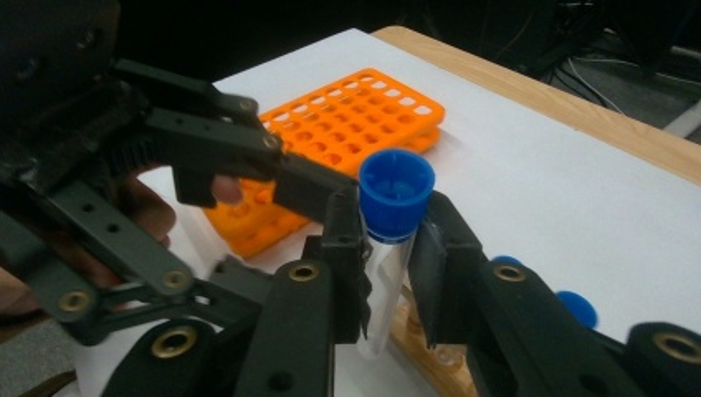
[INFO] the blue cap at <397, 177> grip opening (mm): 12
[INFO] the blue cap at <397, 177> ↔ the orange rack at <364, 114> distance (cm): 30
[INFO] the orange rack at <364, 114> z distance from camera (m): 0.36
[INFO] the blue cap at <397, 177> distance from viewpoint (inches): 3
